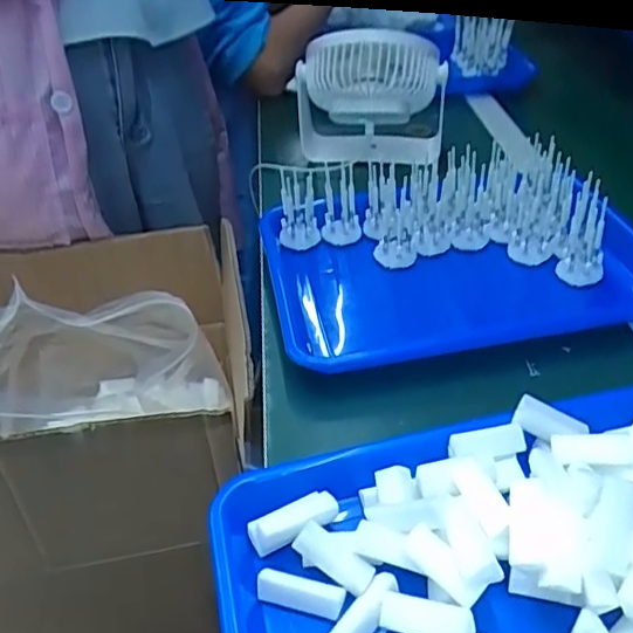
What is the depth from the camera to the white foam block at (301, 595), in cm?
34.8
